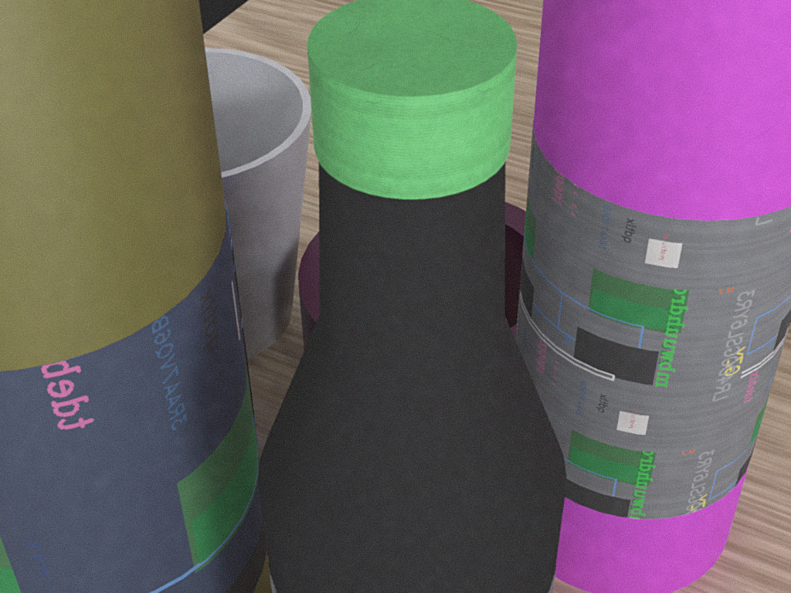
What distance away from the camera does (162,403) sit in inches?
10.00

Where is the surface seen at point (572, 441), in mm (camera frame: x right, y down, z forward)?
(50, 41, 334)

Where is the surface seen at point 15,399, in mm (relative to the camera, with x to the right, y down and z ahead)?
(-76, 21, 235)

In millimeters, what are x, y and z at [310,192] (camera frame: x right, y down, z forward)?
(-39, -47, 535)

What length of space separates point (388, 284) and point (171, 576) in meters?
0.140

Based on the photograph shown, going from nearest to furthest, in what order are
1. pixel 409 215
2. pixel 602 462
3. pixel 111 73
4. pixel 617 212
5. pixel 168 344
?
pixel 409 215 → pixel 111 73 → pixel 168 344 → pixel 617 212 → pixel 602 462

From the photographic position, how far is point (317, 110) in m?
0.168

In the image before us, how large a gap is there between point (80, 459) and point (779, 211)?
0.168 meters

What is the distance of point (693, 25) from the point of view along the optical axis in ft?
0.807

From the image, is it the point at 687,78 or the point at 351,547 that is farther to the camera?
the point at 687,78

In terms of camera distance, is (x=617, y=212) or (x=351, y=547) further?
(x=617, y=212)

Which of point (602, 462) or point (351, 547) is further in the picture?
point (602, 462)

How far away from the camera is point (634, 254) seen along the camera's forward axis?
0.283 meters

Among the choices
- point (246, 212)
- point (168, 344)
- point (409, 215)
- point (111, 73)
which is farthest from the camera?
point (246, 212)

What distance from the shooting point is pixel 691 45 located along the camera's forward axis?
247 millimetres

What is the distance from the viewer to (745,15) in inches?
9.59

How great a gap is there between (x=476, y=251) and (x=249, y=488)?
149mm

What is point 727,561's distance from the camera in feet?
1.250

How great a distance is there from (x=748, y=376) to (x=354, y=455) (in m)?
0.153

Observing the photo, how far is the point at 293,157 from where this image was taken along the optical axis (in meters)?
0.401

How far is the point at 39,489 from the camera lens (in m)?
0.253

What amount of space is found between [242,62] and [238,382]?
0.192 m

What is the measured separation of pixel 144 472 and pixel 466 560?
3.49 inches
